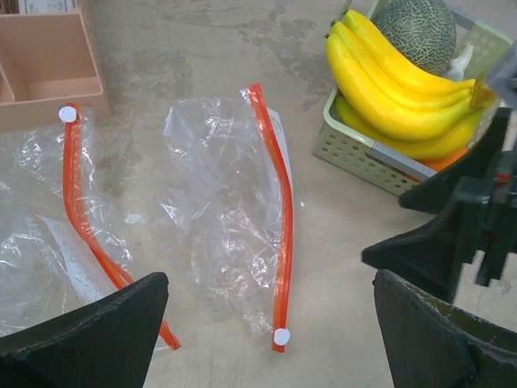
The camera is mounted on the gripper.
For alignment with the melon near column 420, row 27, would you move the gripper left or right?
right

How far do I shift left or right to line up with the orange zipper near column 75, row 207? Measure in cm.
18.3 cm to the left

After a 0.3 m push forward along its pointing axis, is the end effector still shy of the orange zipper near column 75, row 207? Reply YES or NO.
NO

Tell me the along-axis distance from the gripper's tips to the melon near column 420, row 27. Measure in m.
0.365 m

